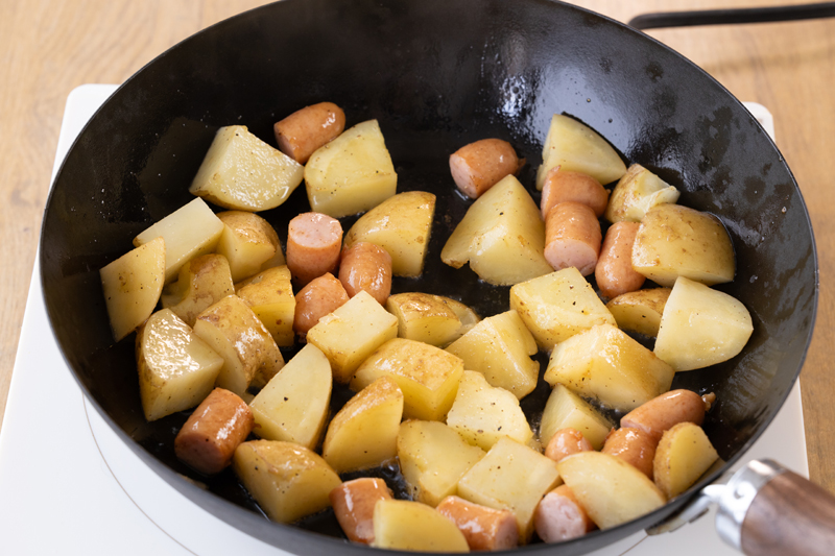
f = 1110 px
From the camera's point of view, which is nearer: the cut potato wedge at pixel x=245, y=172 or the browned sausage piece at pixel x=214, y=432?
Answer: the browned sausage piece
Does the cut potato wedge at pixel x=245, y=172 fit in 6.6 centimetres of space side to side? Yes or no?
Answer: yes
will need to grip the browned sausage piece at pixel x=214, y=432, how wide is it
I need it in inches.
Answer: 0.7 inches
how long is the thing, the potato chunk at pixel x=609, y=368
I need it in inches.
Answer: 1.7 inches
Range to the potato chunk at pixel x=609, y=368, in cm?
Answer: 38.0 centimetres
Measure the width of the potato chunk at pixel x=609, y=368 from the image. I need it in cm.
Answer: 2.6 centimetres
